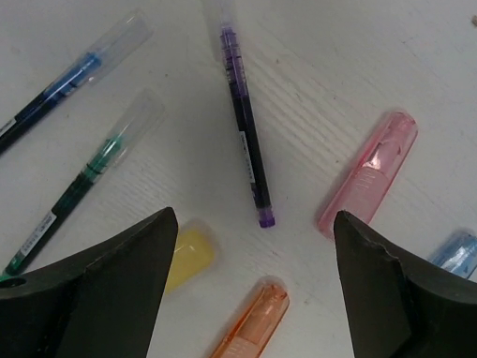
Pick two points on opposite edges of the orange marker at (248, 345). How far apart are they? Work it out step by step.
Physical size ≈ 2.4 cm
Opposite edges: (228, 331), (260, 353)
Size in the image = √((260 - 228)² + (353 - 331)²) = 39 px
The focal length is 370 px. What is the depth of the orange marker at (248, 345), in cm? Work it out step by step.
Depth = focal length × physical size / size in the image = 370 × 2.4 / 39 = 22.8 cm
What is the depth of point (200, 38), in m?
0.199
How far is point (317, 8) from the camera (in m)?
0.202
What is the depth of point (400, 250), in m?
0.099
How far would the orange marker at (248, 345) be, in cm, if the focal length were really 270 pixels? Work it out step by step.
Depth = focal length × physical size / size in the image = 270 × 2.4 / 39 = 16.6 cm
